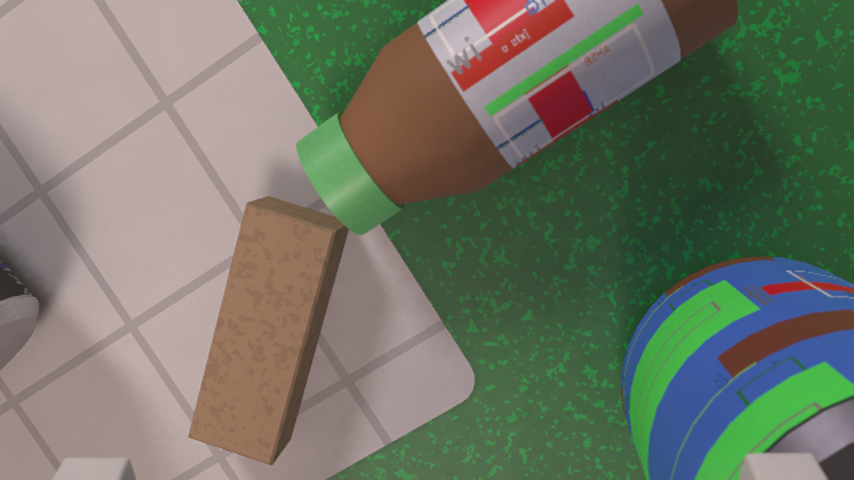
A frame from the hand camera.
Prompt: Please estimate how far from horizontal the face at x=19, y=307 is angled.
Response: 83°

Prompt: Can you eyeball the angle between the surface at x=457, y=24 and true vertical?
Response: 51°

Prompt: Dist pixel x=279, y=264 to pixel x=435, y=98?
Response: 0.07m

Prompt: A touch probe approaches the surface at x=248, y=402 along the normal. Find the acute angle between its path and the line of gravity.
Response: 0°

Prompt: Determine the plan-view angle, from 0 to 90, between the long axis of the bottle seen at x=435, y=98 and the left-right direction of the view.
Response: 34°

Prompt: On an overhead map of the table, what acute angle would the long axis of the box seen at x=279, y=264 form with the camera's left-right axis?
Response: 74°

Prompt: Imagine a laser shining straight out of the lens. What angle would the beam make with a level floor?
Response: 79°

